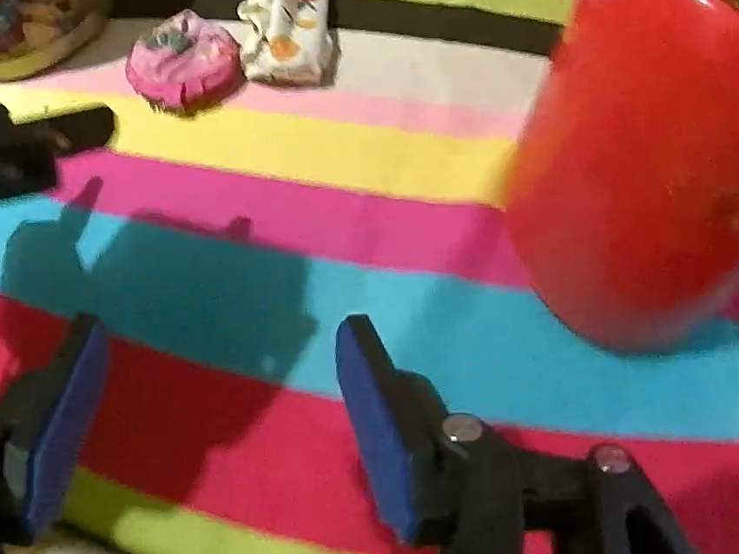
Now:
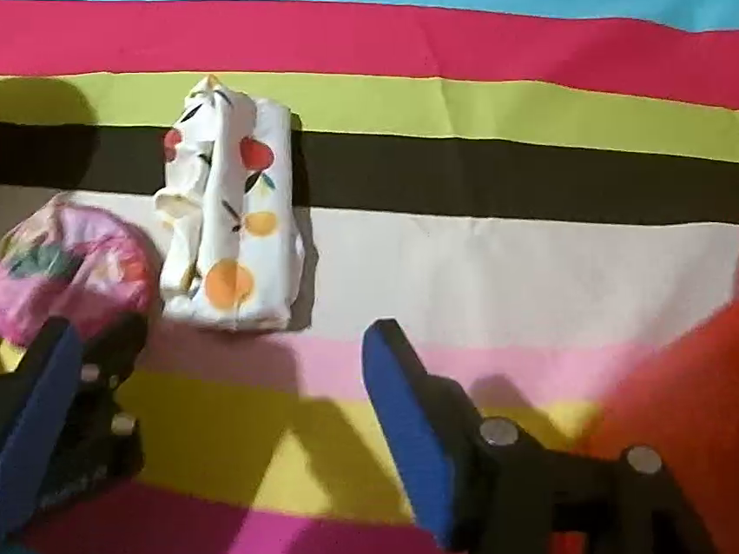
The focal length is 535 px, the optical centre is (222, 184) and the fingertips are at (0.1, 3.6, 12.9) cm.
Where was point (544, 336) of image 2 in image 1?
[488, 105]
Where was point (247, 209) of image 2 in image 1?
[298, 16]
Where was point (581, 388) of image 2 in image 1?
[513, 134]
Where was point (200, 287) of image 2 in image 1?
[266, 47]
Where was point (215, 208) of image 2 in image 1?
[278, 10]
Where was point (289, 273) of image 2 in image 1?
[322, 51]
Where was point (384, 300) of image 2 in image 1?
[381, 77]
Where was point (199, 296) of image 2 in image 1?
[265, 52]
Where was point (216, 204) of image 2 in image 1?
[279, 8]
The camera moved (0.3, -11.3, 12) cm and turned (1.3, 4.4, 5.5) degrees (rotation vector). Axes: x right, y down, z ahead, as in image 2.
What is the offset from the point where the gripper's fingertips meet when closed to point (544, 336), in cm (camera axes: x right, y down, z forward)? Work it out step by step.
Same point in image 1: (488, 105)
Lens distortion: too large to triangulate
Depth by eye: about 17.6 cm
Right of the camera: about 12.6 cm
Down from the camera: about 6.0 cm
From the fingertips = (right, down, depth) - fingertips = (12.6, 6.0, 17.6) - (0.1, 3.6, 12.9) = (12.5, 2.4, 4.7) cm
Is that point where the fingertips would close? no
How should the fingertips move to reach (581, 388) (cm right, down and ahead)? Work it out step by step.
Same point in image 1: (513, 134)
Lens distortion: too large to triangulate
Depth by eye: about 15.8 cm
Right of the camera: about 13.6 cm
Down from the camera: about 7.7 cm
From the fingertips = (right, down, depth) - fingertips = (13.6, 7.7, 15.8) - (0.1, 3.6, 12.9) = (13.5, 4.1, 2.9) cm
Is that point where the fingertips would close? no
